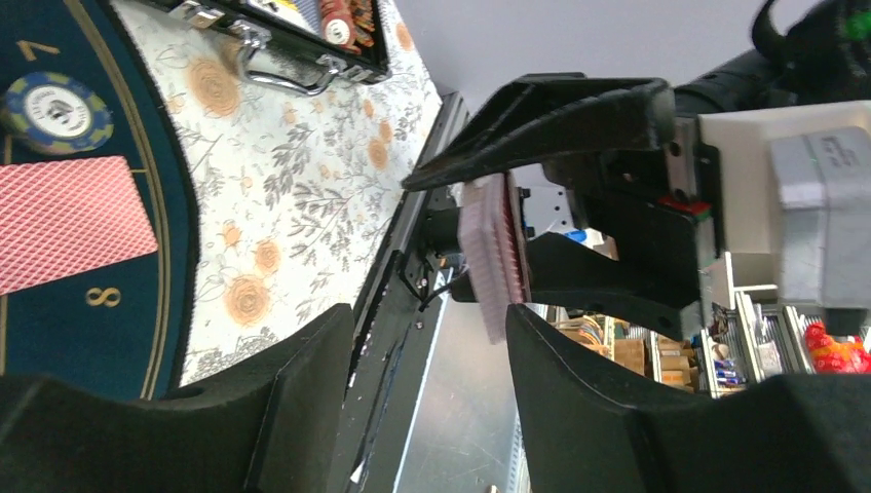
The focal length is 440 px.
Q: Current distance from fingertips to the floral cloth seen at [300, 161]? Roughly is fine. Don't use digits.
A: thirty-two centimetres
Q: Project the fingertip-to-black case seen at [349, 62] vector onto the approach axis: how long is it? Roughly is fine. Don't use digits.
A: thirty-five centimetres
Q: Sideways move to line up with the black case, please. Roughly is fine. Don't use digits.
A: left nine centimetres
